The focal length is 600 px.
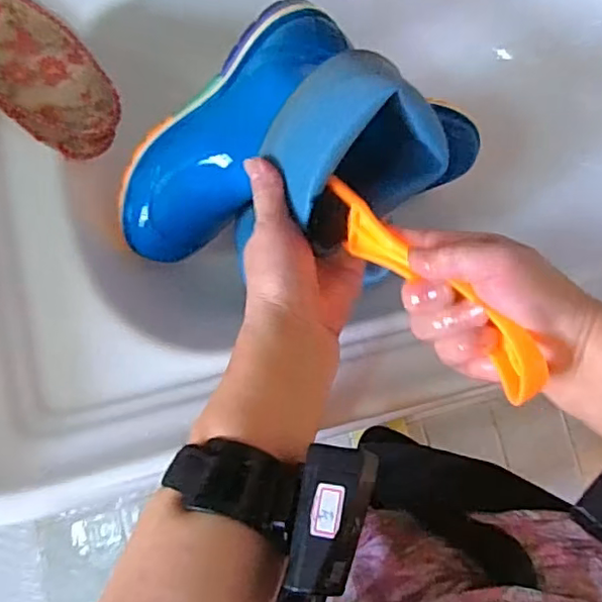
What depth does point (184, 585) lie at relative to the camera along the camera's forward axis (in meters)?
0.271

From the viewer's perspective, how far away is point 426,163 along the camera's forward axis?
39.0 centimetres

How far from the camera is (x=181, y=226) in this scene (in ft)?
1.484

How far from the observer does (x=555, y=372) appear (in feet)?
0.966

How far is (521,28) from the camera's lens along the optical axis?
50.3 cm

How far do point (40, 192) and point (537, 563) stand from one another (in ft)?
1.327

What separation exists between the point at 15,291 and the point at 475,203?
38.3cm

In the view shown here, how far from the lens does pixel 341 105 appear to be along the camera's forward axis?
342 mm

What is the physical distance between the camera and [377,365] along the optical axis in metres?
0.405

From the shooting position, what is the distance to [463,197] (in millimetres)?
551

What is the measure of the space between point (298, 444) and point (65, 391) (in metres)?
0.184

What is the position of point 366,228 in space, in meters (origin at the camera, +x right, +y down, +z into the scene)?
(0.041, -0.042, 0.348)

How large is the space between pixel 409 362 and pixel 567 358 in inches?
5.31

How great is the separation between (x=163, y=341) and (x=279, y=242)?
162 millimetres

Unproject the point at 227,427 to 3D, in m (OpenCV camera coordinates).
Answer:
(-0.035, 0.066, 0.314)

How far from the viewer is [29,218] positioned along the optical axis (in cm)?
43.4

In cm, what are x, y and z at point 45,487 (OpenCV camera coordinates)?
(-14.7, 11.1, 37.3)
